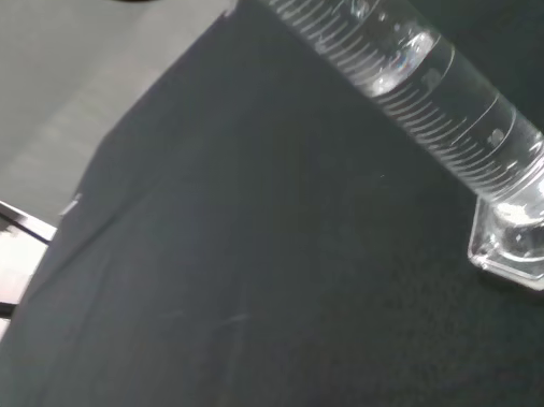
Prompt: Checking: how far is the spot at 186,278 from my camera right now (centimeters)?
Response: 43.6

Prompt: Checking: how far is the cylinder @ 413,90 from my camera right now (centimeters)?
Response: 18.8

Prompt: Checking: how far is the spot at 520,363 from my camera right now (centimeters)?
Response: 20.1

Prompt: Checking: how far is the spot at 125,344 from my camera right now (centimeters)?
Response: 45.4

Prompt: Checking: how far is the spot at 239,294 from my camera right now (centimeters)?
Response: 36.5

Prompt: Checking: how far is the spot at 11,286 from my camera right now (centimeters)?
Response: 262.4

